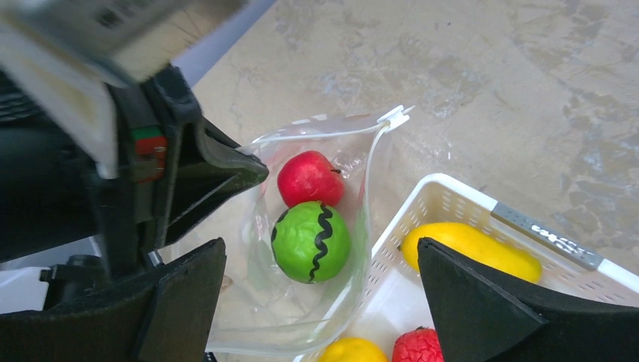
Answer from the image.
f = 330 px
Suppose the long yellow fruit located at (458, 235) and the large red fruit located at (309, 179) swapped spots. In the image, which side of the long yellow fruit located at (458, 235) would the large red fruit located at (309, 179) then be on: right or left? right
Seen from the camera, does reaching the large red fruit located at (309, 179) from its right put the hand between the long yellow fruit located at (458, 235) and the large red fruit located at (309, 179)? yes
Would the large red fruit located at (309, 179) have a smaller row number than the long yellow fruit located at (458, 235) in an image array where row 0 is the top? yes
